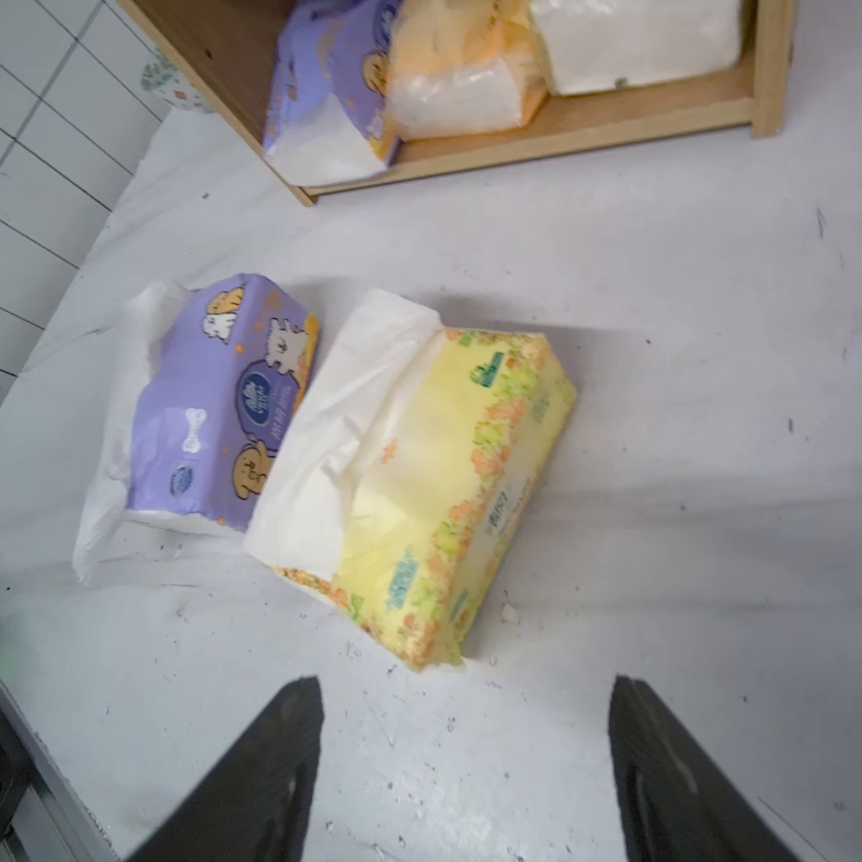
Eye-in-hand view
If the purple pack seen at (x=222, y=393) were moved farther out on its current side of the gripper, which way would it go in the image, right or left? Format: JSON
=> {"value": "left"}
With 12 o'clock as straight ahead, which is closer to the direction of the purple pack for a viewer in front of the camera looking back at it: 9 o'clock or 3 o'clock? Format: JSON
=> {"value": "3 o'clock"}
